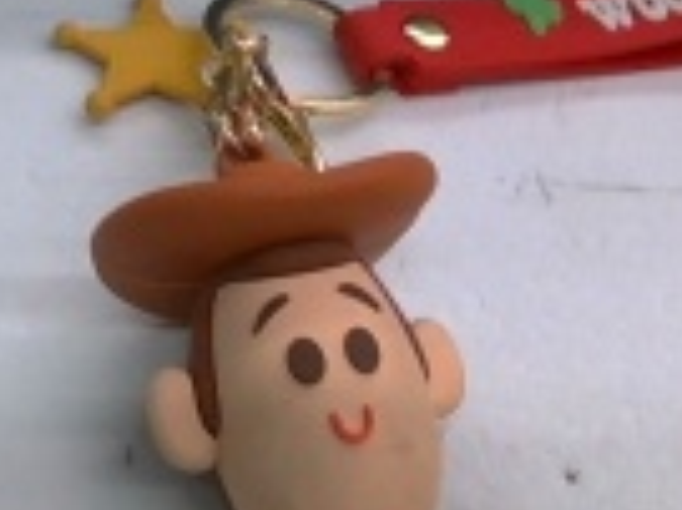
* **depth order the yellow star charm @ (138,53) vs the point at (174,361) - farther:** The yellow star charm @ (138,53).
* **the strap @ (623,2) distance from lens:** 18.9 cm.
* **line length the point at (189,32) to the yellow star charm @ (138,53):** 0.9 cm.
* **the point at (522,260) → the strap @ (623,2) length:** 5.6 cm.
